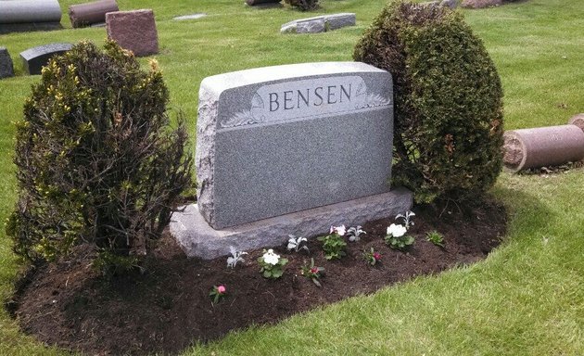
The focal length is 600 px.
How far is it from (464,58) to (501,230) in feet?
5.01

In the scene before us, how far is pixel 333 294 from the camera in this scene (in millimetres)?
4301

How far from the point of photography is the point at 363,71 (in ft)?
15.8

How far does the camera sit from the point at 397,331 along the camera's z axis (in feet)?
12.7

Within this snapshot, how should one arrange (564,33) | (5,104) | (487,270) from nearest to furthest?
(487,270) → (5,104) → (564,33)

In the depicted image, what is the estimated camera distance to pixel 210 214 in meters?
4.62

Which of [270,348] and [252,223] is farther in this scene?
[252,223]

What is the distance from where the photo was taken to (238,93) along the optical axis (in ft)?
14.2

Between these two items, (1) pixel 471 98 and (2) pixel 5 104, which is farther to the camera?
(2) pixel 5 104

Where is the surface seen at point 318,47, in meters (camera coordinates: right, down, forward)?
(0.54, -2.65, 12.19)

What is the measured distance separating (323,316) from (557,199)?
116 inches

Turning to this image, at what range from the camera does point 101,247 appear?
403 cm

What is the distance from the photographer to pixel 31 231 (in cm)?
399

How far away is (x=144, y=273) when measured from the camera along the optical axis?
4.27 metres

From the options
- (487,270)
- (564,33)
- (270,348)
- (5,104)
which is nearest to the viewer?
(270,348)

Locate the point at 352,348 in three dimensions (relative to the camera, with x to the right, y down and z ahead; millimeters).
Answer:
(379, 1061, 3730)

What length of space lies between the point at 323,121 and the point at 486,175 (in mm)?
1483

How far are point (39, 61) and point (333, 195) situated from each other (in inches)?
300

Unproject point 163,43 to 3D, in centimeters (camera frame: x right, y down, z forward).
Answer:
(-286, -300, 1332)

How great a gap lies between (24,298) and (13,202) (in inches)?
67.5

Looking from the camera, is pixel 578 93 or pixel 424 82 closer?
pixel 424 82

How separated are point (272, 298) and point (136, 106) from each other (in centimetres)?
160

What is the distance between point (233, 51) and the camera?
1220 cm
